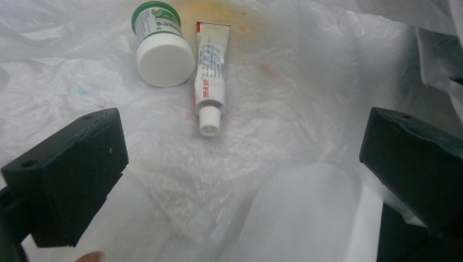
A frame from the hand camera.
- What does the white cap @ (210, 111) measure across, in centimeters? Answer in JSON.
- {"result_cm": 1.4}
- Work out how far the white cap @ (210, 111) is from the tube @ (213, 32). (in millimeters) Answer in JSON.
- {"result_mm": 101}
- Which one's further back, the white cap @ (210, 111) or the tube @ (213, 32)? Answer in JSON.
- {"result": "tube"}
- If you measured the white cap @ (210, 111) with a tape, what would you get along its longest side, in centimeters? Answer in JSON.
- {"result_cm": 2.1}
